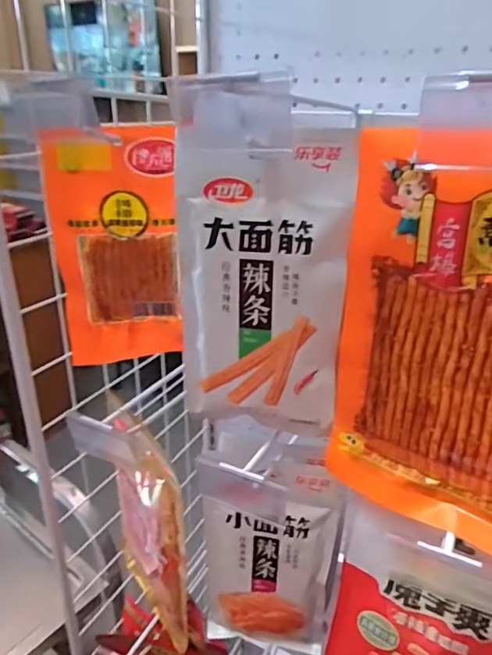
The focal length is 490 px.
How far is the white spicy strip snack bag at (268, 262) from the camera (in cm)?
37.3
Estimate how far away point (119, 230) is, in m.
0.43
